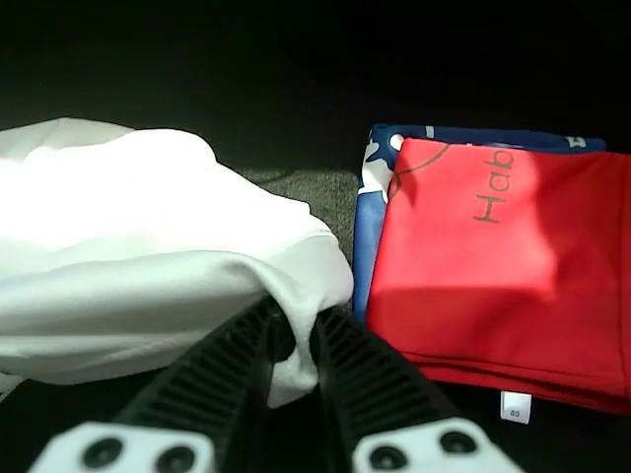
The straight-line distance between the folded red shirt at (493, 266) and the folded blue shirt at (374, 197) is 8 cm.
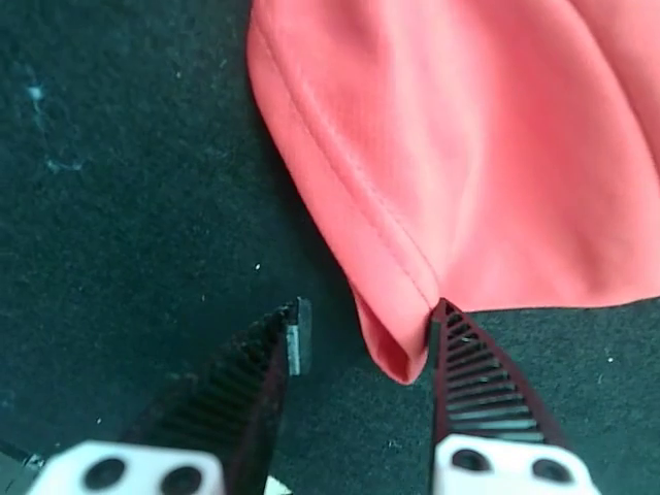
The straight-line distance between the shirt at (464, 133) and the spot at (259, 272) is 8 cm.
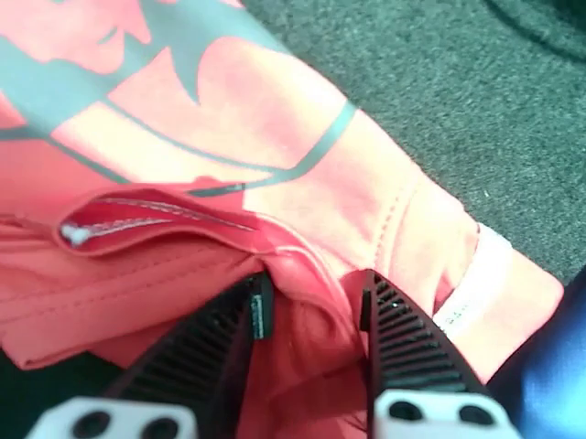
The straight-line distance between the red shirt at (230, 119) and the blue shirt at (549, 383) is 14 cm.
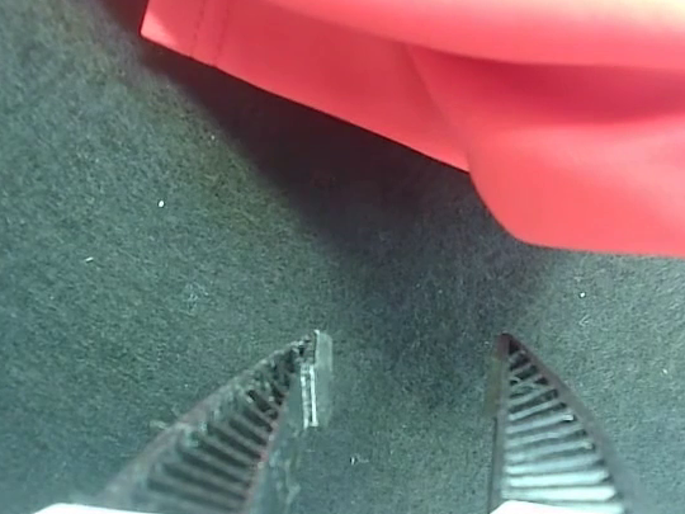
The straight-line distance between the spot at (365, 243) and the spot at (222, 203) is 4 cm.
